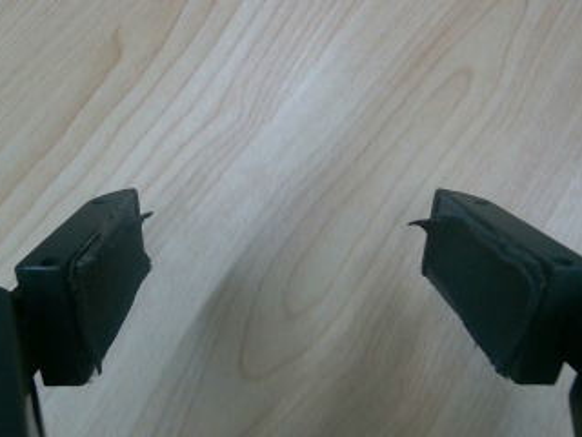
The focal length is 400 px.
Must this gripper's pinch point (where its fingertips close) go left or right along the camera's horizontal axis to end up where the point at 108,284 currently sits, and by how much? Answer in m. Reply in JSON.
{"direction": "left", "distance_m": 0.038}

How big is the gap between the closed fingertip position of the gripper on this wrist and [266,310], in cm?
2.8

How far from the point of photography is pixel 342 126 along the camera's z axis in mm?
139

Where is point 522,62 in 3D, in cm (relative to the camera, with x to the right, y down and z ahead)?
(8.0, -5.4, 14.3)

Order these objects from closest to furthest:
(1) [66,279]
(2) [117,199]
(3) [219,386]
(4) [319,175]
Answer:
(1) [66,279] → (2) [117,199] → (3) [219,386] → (4) [319,175]

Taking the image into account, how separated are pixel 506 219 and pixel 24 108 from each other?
0.17m

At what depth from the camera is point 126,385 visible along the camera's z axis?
115mm

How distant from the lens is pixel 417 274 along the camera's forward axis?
121 millimetres

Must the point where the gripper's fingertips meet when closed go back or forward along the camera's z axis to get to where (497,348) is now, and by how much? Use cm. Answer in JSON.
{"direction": "back", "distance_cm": 3.2}

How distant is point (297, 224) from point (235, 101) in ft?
0.18

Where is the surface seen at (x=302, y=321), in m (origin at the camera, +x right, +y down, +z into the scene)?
(0.003, 0.031, 0.118)

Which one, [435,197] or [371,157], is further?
[371,157]

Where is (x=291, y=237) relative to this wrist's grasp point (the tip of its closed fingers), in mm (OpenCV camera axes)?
(0, 4, 15)

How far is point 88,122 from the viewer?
0.485 feet

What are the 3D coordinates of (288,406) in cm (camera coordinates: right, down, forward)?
(-0.1, 5.3, 11.1)

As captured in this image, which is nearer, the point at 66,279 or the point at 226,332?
the point at 66,279

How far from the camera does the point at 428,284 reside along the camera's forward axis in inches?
4.72

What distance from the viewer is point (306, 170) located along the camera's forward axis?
13.5 centimetres

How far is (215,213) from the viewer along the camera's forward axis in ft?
0.43

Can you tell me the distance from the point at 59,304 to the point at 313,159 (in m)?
0.09

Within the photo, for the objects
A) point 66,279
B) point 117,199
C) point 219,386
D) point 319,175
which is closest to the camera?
point 66,279

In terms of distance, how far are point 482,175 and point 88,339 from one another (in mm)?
121

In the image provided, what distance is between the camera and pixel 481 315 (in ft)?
0.28

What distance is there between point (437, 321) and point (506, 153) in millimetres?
59

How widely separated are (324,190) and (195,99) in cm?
6.2

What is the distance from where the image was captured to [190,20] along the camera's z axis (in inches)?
6.41

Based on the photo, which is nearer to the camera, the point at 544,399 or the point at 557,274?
the point at 557,274
